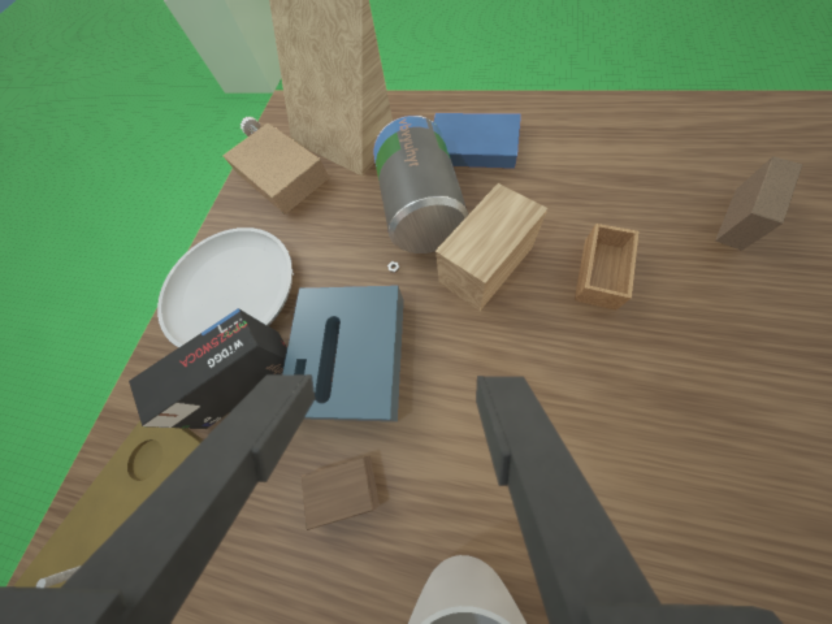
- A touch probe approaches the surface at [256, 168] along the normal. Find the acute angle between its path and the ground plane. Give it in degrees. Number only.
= 90
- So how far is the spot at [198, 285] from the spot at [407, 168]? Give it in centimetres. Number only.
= 25.3
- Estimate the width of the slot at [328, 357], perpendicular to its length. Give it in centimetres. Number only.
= 1.3
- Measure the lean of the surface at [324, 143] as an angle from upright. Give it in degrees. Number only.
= 24
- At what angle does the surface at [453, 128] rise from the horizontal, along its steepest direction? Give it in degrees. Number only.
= 0
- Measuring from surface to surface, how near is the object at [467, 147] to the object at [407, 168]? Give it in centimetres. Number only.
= 0.8
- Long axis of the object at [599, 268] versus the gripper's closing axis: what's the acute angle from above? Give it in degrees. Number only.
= 71
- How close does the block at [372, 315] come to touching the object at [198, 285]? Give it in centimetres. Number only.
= 2.2
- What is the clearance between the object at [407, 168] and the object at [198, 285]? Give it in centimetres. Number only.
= 10.6
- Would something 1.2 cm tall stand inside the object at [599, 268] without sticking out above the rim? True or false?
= true
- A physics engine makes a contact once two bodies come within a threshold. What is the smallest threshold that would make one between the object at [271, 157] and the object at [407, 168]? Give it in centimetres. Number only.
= 6.9
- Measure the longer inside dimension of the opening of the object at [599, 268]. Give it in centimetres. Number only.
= 6.1
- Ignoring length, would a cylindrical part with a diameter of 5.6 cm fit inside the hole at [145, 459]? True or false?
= false
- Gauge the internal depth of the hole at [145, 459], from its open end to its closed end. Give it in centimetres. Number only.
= 0.5
